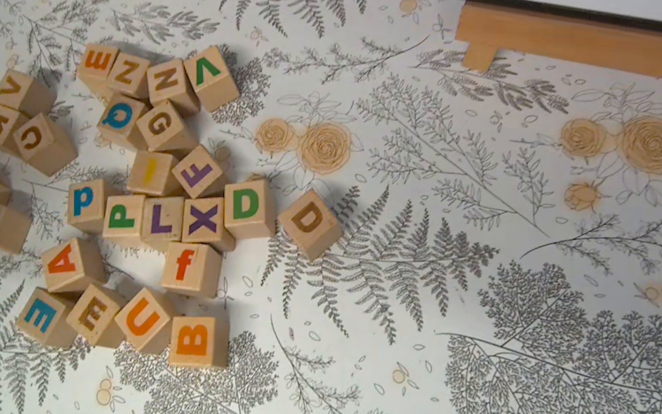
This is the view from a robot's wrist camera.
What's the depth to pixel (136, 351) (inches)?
Roughly 12.7 in.
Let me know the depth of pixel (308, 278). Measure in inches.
Roughly 12.9 in.
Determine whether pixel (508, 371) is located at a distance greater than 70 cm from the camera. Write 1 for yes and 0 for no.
0
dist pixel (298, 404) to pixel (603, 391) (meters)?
Roughly 0.179 m.
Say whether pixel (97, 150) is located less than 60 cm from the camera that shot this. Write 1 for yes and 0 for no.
1
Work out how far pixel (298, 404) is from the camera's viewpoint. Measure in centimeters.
Roughly 30.3 cm.
